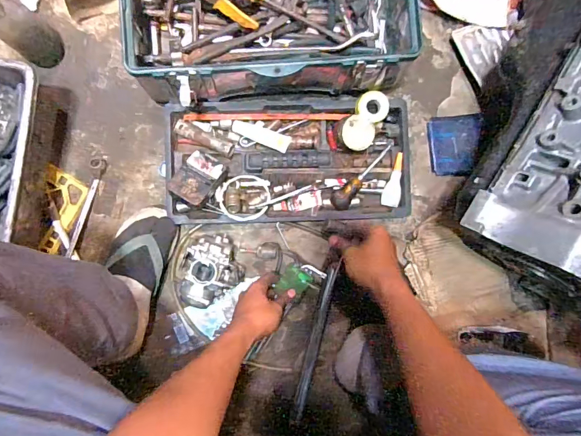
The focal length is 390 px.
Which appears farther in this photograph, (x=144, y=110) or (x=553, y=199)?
(x=144, y=110)

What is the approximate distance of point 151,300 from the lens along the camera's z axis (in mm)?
664

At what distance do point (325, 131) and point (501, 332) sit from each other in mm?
480

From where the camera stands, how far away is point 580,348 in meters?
0.666

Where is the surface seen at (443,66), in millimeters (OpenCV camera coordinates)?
(293, -290, 744)

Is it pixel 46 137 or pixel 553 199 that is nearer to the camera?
pixel 553 199

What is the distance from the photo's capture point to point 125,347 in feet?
1.956

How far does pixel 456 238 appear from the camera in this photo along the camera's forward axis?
70.4 cm

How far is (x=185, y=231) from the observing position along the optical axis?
27.49 inches

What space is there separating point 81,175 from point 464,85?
73.4 centimetres

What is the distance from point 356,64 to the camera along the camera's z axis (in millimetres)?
578

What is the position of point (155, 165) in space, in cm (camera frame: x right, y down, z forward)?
(-24.9, -9.6, 70.7)

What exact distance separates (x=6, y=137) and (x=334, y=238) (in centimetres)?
53.9

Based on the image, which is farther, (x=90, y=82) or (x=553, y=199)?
(x=90, y=82)

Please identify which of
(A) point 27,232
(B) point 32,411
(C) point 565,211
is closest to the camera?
(B) point 32,411

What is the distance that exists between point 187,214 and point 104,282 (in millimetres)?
182

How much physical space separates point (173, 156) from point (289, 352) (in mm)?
410

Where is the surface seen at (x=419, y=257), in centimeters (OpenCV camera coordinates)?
(22.7, 6.9, 68.7)

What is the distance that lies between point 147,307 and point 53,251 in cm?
20.8

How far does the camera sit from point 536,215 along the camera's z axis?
45.3 cm

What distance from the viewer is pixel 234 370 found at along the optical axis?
0.464m

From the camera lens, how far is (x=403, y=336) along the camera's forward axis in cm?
41.1

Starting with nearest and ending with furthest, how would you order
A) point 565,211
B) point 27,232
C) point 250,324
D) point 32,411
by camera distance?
point 32,411, point 565,211, point 250,324, point 27,232
